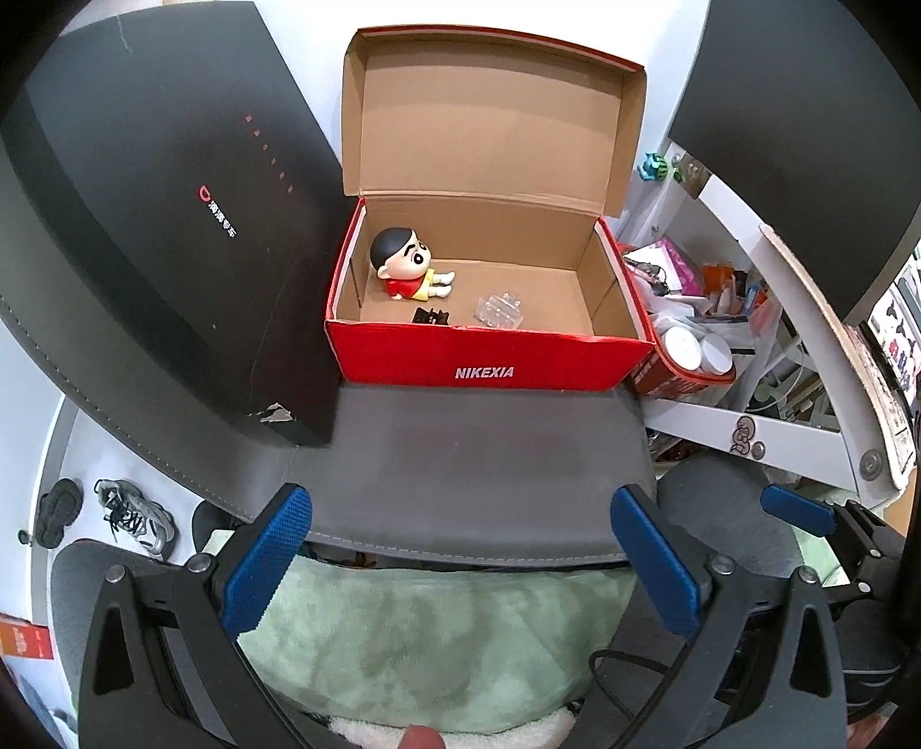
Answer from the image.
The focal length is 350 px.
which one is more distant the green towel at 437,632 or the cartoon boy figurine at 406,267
cartoon boy figurine
